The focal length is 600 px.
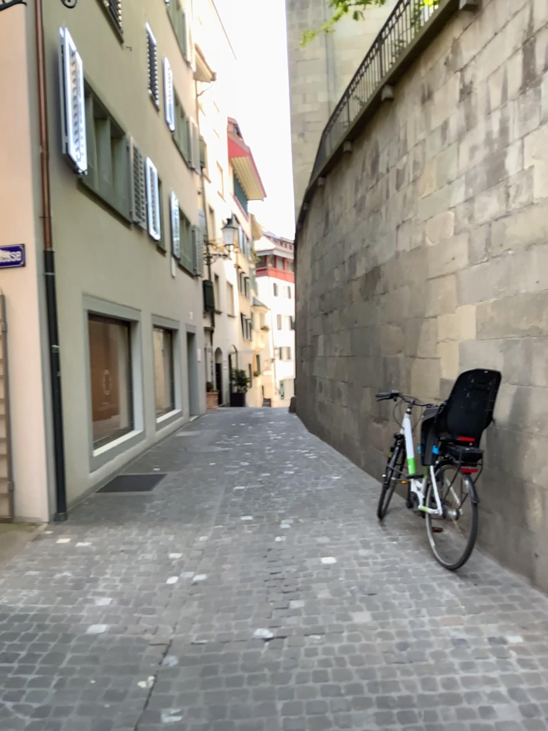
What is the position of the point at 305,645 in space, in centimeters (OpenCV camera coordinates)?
(16, 145, 309)

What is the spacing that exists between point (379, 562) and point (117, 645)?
5.93 feet

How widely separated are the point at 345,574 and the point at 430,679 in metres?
1.26

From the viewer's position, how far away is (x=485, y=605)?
336 centimetres

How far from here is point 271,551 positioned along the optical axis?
176 inches

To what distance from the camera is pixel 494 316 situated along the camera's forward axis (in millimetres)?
4027

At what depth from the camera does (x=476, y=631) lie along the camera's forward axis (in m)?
3.10

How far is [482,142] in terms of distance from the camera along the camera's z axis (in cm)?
422

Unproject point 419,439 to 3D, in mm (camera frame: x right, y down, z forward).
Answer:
(1102, 583, 4570)

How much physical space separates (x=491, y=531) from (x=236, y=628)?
6.18ft

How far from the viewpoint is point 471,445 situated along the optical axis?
4.00m

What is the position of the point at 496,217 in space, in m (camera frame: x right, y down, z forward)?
(1.48, -0.97, 3.99)

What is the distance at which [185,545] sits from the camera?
470 centimetres

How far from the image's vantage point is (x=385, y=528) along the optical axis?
4801 mm

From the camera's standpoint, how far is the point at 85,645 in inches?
126

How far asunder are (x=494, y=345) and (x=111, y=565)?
10.1 ft

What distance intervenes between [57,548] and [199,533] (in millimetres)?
1113

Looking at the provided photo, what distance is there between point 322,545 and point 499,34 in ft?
12.4
